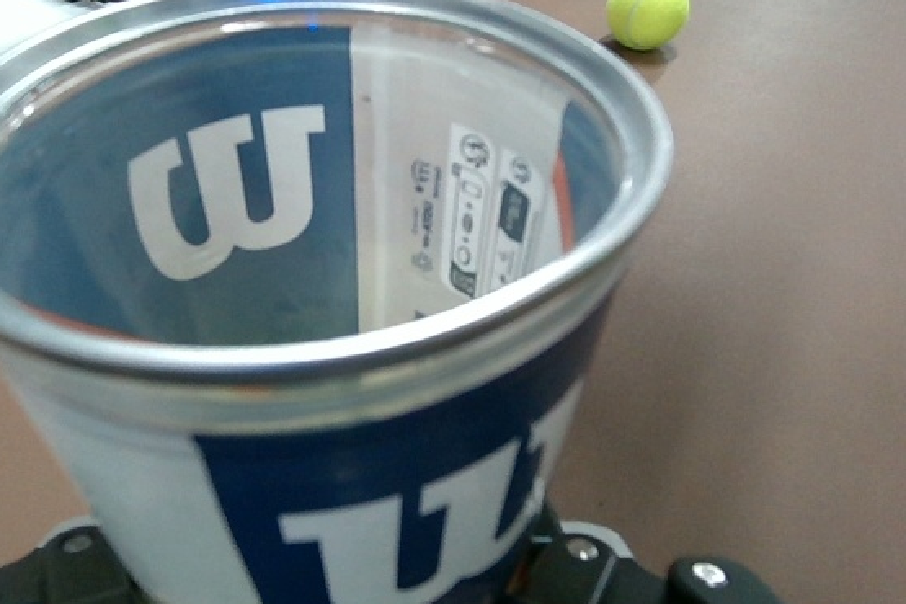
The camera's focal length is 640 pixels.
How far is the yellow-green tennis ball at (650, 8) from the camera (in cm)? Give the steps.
True size ≈ 6.7 cm
Endpoints: (606, 8), (689, 8)
Size in pixels = 689 - 606 = 83 px
Distance from the camera = focal length * true size / size in pixels = 640 * 6.7 / 83 = 51.7 cm
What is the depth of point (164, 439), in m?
0.064
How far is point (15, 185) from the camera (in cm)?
10.2
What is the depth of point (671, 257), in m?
0.357
